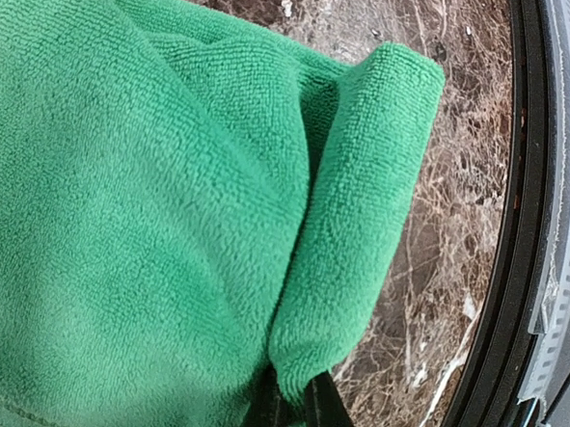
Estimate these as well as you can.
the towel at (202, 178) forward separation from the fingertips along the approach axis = 1.0 cm
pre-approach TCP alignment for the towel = left by 2.3 cm and up by 5.9 cm
